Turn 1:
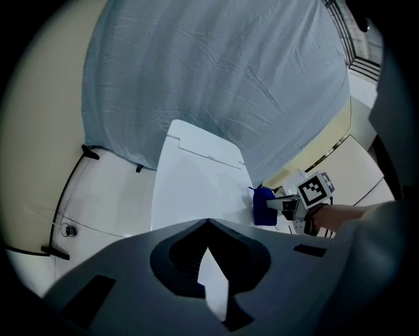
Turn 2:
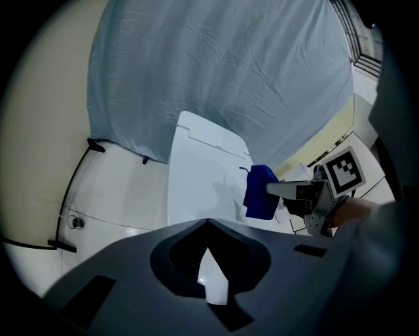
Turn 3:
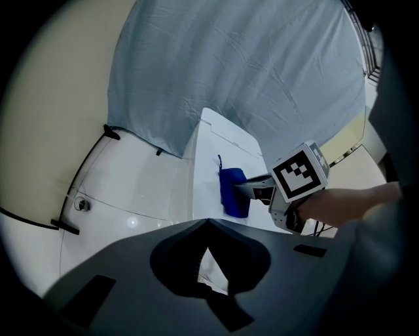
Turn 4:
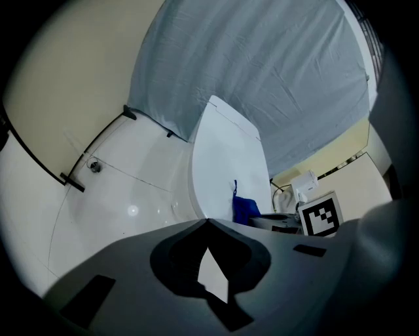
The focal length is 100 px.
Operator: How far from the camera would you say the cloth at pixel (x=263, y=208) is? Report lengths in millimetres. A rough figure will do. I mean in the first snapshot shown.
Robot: 299
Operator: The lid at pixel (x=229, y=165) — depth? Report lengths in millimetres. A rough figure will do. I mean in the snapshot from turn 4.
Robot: 312
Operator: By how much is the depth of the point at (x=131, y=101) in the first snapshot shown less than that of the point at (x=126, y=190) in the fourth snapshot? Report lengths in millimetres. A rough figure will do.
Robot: 77
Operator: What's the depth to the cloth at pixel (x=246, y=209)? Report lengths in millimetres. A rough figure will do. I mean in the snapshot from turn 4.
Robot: 230
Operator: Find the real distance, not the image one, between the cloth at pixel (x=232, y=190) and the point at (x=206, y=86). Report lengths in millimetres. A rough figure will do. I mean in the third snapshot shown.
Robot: 559
